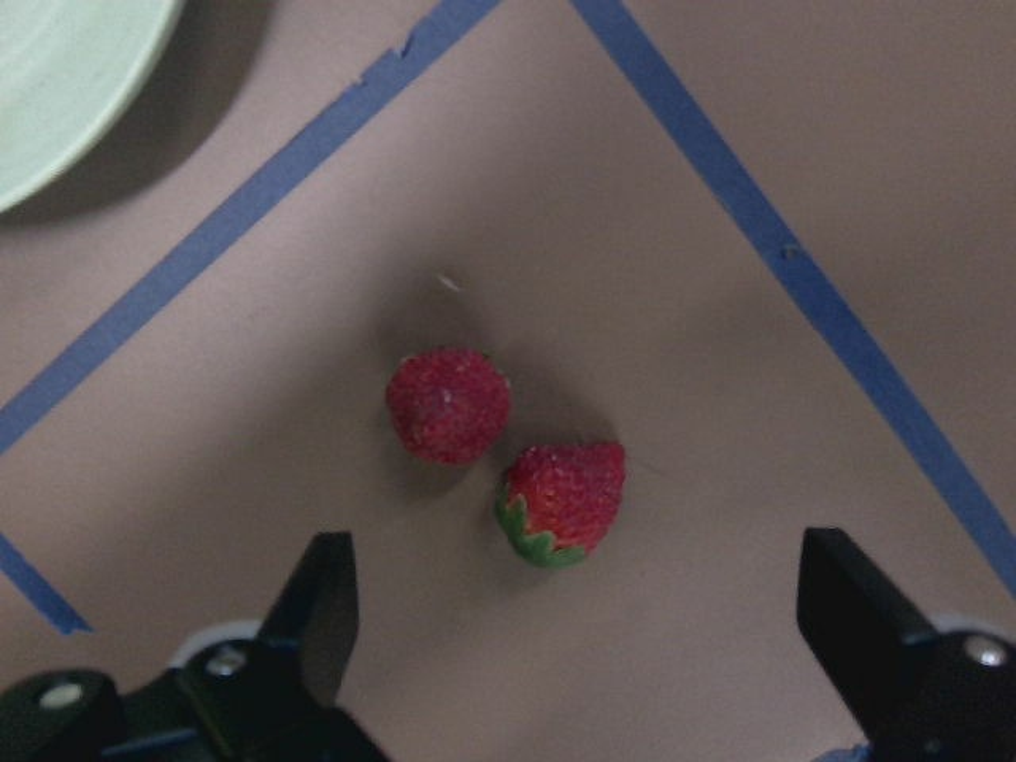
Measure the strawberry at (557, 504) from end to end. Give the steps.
True size ≈ 3.1 cm
Edges: (496, 504), (618, 504)
Size in pixels = 618 − 496 = 122 px
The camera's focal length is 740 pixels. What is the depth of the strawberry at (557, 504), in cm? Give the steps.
Distance = focal length × true size ÷ size in pixels = 740 × 3.1 ÷ 122 = 18.8 cm
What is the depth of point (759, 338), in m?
0.198
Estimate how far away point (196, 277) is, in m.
0.205
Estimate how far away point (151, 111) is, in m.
0.195
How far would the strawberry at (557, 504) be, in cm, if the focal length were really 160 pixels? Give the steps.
Distance = focal length × true size ÷ size in pixels = 160 × 3.1 ÷ 122 = 4.1 cm
